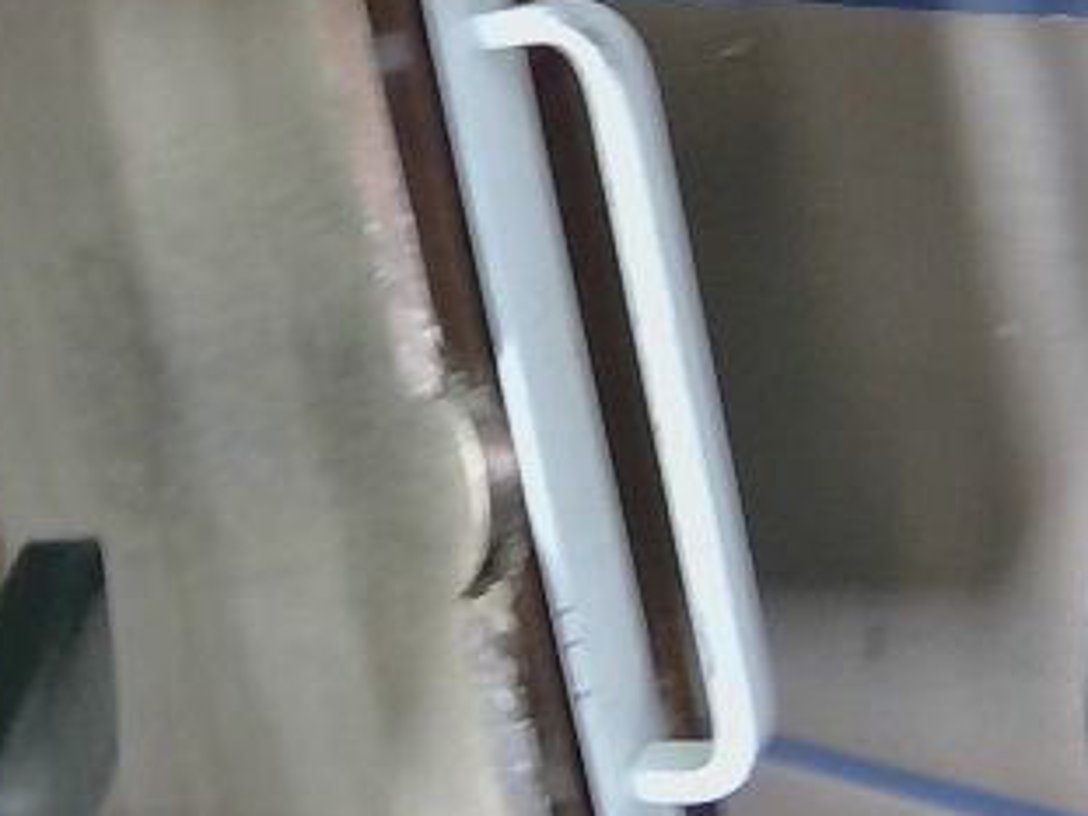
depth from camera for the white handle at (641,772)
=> 31.4 centimetres
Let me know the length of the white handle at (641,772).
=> 15.3 centimetres
